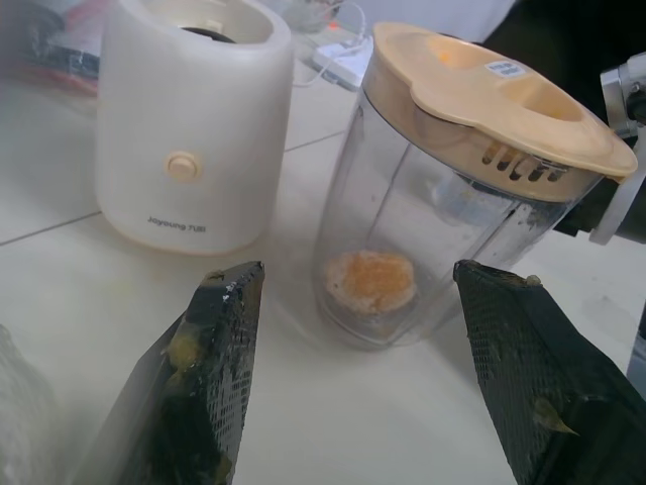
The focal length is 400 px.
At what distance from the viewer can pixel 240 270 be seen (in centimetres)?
9.2

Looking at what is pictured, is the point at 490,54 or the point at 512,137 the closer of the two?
the point at 512,137

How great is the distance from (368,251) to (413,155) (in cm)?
8.1

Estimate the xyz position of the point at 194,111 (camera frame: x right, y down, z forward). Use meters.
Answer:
(-0.073, -0.074, 0.227)

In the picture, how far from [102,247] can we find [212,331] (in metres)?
0.254

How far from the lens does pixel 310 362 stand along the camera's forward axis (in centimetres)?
26.2

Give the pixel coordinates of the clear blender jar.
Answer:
(434, 232)

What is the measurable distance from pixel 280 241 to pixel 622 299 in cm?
39.0

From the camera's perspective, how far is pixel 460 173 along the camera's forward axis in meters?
0.165

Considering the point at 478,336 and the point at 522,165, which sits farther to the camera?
the point at 522,165

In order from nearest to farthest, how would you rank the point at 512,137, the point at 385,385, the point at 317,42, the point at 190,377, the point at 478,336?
the point at 190,377, the point at 478,336, the point at 512,137, the point at 385,385, the point at 317,42

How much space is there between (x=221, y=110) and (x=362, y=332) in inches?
7.00

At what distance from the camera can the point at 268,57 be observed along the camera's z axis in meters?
0.225

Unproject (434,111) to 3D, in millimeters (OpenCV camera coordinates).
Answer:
(38, -44, 136)

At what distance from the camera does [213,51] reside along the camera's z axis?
0.213 m

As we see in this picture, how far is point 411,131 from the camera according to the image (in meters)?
0.161

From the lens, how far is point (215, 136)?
0.237 meters

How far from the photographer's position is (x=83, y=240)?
27.6 centimetres
